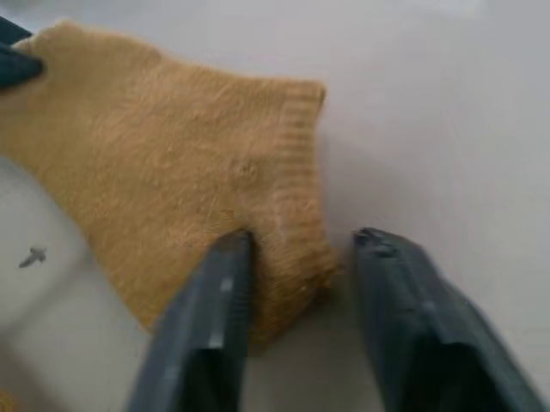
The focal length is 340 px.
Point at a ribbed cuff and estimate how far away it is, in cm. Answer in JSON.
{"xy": [305, 172], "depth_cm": 9.8}
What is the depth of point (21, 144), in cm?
12.3
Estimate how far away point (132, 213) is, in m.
0.106
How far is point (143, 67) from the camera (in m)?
0.135
